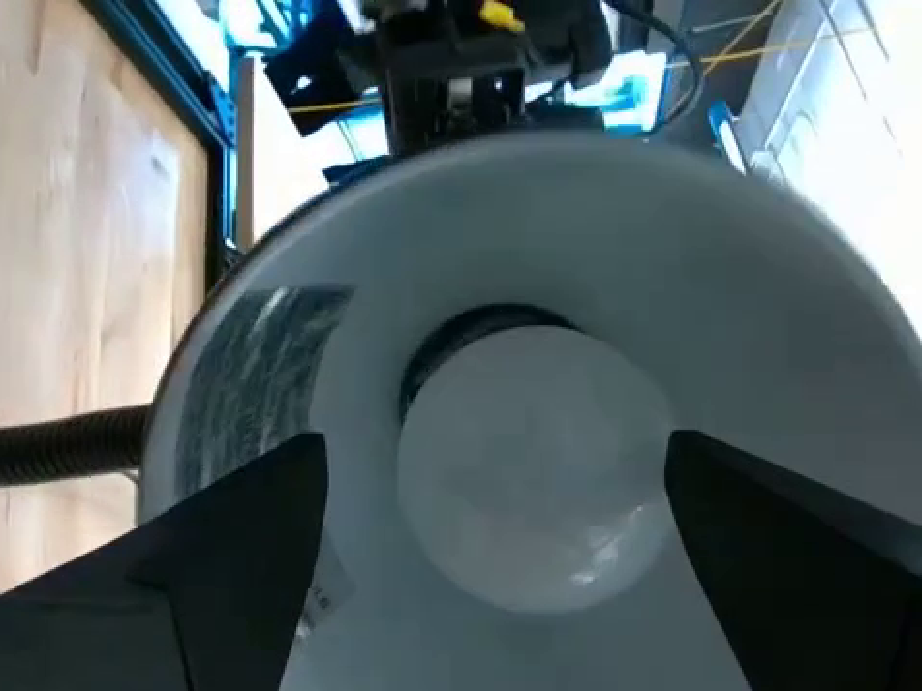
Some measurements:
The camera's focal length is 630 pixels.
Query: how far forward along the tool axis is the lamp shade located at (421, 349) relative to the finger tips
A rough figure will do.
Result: About 2 inches.
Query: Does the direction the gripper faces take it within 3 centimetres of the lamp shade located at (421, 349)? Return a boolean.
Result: True
